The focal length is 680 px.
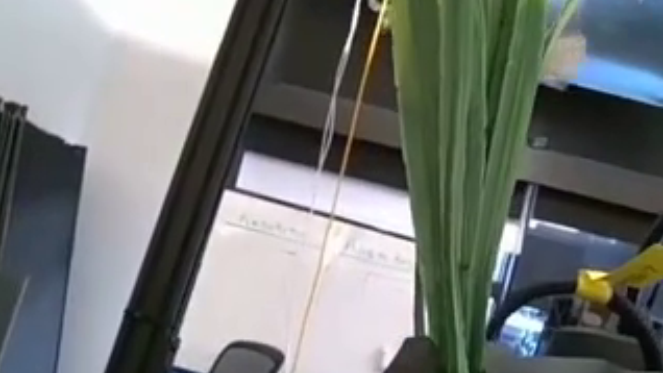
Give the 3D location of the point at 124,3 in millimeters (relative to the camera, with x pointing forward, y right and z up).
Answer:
(3892, -1090, 968)

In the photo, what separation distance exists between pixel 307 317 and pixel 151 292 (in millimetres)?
2717

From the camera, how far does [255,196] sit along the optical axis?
3.472 meters

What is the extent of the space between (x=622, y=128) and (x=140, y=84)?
252.1 centimetres

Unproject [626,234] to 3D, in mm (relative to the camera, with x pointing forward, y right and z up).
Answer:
(3400, 1544, -246)

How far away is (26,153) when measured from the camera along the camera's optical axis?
11.074 ft

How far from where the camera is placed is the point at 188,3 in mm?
3841

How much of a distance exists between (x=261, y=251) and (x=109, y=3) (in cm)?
159.2

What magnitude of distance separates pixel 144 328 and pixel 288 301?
8.990 feet

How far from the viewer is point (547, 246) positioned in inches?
134.97

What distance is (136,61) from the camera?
147.59 inches

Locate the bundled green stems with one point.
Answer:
[457,349]

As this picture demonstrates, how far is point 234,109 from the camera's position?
0.632 m

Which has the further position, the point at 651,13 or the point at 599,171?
the point at 599,171

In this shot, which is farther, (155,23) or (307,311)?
(155,23)

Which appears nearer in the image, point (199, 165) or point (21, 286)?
point (199, 165)

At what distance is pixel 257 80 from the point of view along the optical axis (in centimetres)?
65.0

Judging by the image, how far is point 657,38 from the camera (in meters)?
2.869
